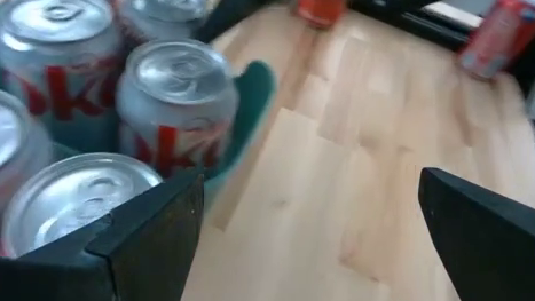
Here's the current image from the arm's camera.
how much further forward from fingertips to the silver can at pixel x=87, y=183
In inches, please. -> The silver can at pixel x=87, y=183 is 1.1 in ahead.
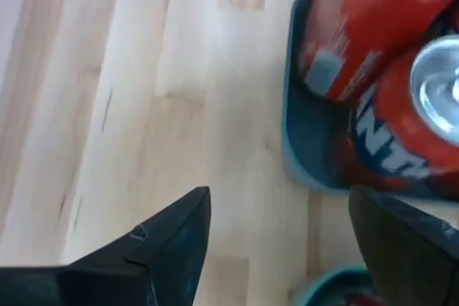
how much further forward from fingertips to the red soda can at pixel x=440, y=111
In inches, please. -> The red soda can at pixel x=440, y=111 is 1.4 in ahead.
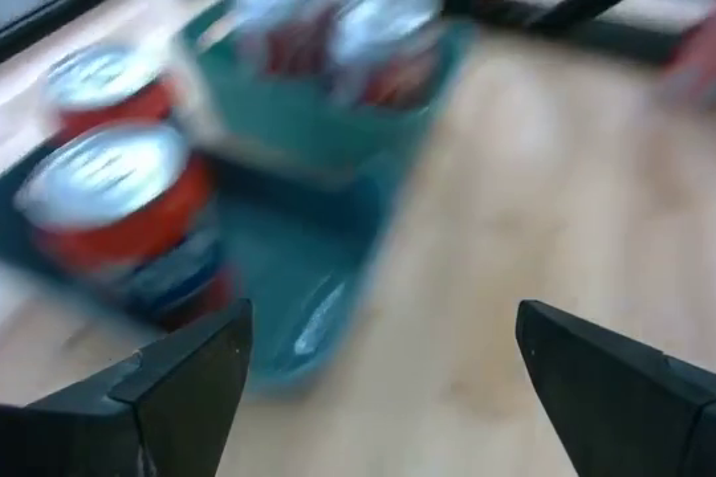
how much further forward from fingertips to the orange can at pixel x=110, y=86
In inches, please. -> The orange can at pixel x=110, y=86 is 4.5 in ahead.
